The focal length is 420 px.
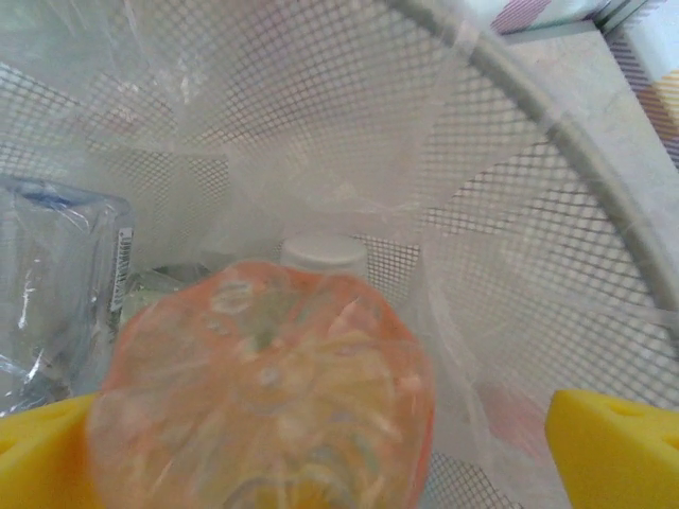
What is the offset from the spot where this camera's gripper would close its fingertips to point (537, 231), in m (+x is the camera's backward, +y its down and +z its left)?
(-0.024, -0.042, -0.057)

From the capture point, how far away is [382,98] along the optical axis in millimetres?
117

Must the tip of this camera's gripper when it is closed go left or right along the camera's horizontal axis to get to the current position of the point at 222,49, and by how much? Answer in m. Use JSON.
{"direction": "left", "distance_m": 0.033}

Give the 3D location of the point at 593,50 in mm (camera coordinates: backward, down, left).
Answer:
(-581, -290, -367)

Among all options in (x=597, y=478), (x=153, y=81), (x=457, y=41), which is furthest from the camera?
(x=153, y=81)

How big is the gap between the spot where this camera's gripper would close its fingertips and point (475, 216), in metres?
0.073

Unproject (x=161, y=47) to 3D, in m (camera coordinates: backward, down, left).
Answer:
(-0.120, -0.061, 0.050)

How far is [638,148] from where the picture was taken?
1.812ft

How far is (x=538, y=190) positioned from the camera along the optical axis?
114 millimetres

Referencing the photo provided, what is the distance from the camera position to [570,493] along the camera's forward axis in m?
0.086

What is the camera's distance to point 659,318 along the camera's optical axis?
0.106 metres

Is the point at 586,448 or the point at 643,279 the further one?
the point at 643,279

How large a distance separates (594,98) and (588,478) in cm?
61.6

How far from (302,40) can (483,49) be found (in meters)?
0.048

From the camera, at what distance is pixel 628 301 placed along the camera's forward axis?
10.9 centimetres

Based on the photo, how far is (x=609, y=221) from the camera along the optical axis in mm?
109

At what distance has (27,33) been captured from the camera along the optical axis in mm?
109

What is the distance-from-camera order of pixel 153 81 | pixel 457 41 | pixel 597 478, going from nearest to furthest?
pixel 597 478 → pixel 457 41 → pixel 153 81

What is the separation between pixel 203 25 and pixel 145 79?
29 mm

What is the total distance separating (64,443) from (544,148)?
12.6 cm

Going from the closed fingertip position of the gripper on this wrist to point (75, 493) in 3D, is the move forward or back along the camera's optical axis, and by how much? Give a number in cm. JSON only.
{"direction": "back", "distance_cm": 1.7}

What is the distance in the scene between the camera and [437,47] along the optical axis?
0.106m

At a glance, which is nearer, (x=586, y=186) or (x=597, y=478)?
(x=597, y=478)

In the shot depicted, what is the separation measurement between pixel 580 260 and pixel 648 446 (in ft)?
0.191

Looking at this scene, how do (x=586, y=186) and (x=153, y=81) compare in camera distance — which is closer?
(x=586, y=186)

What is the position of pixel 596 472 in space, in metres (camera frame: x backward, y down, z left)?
(-0.078, 0.041, -0.050)

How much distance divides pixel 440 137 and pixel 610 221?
0.164 feet
